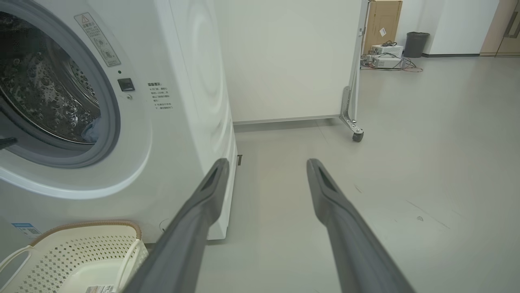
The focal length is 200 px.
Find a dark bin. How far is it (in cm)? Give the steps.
Location: (416, 38)
Edges: (414, 57), (418, 32)
Size in pixels = sqrt((418 - 414)**2 + (57 - 32)**2) = 25 px
True size ~ 26.5 cm
Distance = focal length * true size / size in pixels = 200 * 26.5 / 25 = 212.0 cm
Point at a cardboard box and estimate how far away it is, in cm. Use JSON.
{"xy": [383, 36], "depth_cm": 242.8}
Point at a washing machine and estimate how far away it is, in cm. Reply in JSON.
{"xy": [116, 120], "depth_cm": 36.6}
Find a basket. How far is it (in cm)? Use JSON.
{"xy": [87, 255], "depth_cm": 52.5}
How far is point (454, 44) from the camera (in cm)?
208.1
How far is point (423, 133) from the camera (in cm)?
102.1
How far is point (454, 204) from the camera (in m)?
0.640
